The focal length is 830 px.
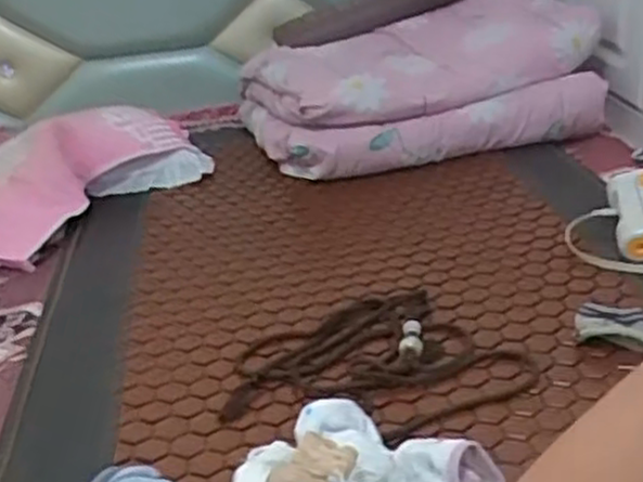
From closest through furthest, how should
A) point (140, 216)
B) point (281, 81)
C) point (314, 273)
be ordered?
point (314, 273) < point (140, 216) < point (281, 81)

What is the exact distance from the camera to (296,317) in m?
0.970

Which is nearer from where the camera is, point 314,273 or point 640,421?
point 640,421

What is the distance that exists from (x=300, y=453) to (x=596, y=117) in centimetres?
95.1

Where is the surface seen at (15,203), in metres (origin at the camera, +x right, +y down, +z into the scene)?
(-0.461, -0.058, 1.268)

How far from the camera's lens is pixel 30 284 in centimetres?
113.6

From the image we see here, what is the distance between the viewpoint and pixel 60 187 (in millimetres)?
1300

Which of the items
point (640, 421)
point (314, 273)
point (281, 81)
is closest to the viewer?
point (640, 421)

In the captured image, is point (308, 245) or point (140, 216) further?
point (140, 216)

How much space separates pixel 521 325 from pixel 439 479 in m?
0.313

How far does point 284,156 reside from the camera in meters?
1.317

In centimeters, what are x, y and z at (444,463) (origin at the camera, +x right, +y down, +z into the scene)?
(9.5, 17.2, 63.9)

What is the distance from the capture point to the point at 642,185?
1034 mm

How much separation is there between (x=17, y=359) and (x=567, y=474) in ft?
2.520

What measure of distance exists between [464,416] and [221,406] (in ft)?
0.783

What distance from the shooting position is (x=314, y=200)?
50.12 inches

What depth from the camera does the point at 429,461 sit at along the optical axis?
64.2 centimetres

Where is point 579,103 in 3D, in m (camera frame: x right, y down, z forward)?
(0.435, -0.232, 1.368)

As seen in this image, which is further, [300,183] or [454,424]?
[300,183]

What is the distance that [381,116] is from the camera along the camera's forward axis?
1.286 metres

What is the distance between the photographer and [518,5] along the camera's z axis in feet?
4.982

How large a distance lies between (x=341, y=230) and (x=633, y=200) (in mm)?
390

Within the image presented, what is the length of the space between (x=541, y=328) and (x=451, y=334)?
0.097 m
